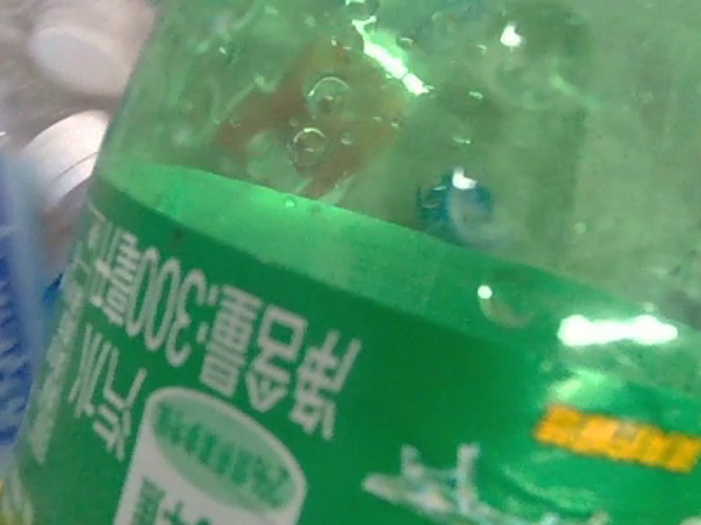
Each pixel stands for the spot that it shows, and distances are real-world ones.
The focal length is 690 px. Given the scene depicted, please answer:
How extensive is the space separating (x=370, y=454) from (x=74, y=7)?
9.08 inches

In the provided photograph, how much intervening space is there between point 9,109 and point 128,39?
51 millimetres

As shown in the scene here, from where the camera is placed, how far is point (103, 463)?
0.181 feet

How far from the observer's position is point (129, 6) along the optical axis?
24.0cm

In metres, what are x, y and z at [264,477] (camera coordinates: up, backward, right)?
(-0.015, -0.050, -0.006)

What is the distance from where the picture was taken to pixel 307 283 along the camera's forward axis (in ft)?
0.17

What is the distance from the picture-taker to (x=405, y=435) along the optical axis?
48 mm

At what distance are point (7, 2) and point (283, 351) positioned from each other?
0.879 ft

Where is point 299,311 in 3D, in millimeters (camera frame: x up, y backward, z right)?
(-4, -50, -4)

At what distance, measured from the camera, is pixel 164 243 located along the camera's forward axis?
0.181 ft

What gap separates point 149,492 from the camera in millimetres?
52

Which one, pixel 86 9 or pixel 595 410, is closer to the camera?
pixel 595 410

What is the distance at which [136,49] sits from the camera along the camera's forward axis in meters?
0.24

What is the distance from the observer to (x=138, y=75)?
24.5 centimetres

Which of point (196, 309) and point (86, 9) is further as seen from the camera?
point (86, 9)

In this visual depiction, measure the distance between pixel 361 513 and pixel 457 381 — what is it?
1.1 centimetres

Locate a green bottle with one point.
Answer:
[457,255]

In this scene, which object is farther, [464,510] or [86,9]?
[86,9]
